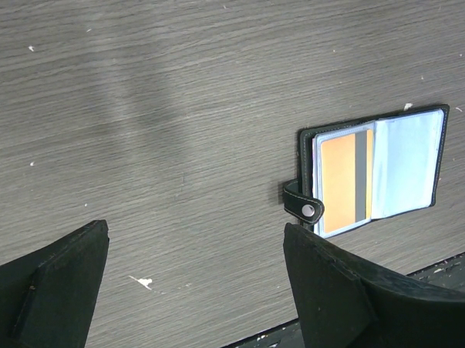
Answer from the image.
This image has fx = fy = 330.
Do I correct left or right to get aligned with the card holder located at (369, 158)? Answer in a sentence. -> Compared with the jaws, the card holder located at (369, 158) is off to the right.
Tool tip moves 60 mm along its heading. Still short of the card holder located at (369, 158) afterwards? -> yes
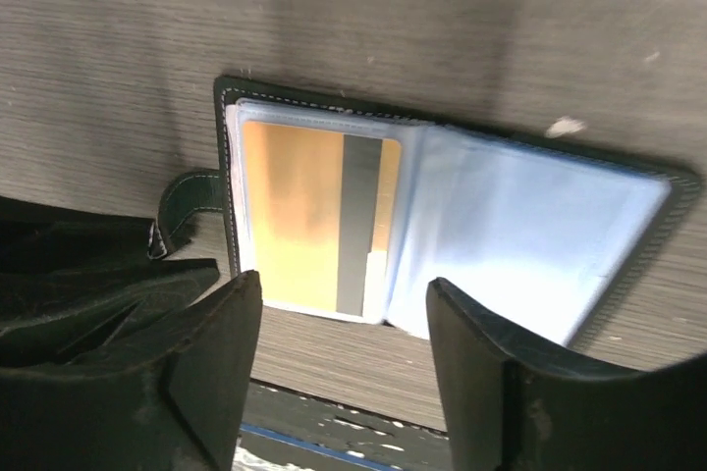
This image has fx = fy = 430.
Tool tip moves 20 mm along its heading. Still short of the tan-orange credit card located at (322, 174) afterwards? -> yes
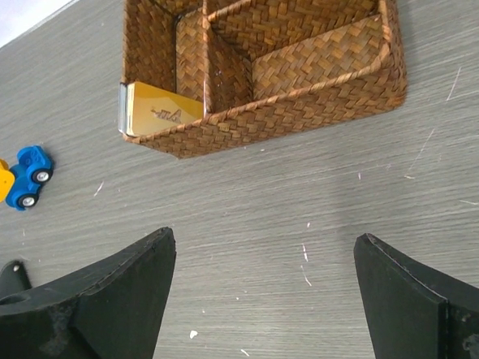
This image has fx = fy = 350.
Tool tip moves 400 mm along its heading. Still short of the wicker basket located at (290, 65) afterwards? -> no
